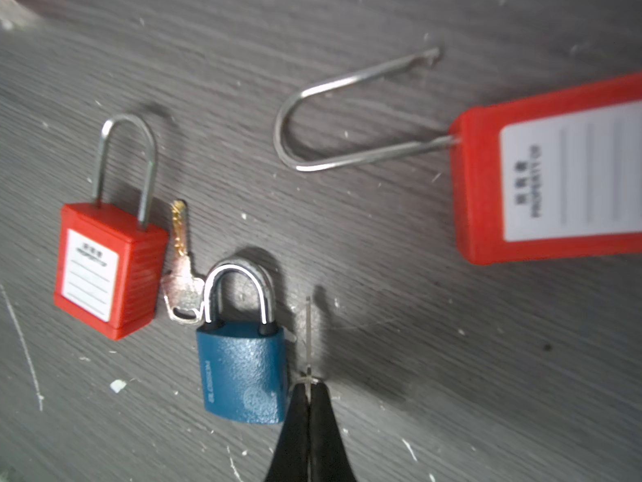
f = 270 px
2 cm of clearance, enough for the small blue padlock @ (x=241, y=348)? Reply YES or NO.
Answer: NO.
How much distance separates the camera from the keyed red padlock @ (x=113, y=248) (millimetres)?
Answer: 109 mm.
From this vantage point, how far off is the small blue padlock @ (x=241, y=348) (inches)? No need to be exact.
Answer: 4 in.
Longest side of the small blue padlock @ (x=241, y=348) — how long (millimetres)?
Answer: 63 mm.
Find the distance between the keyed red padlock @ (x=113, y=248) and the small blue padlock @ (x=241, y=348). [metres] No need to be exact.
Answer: 0.06 m.
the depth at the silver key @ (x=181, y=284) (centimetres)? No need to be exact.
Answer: 13 cm.
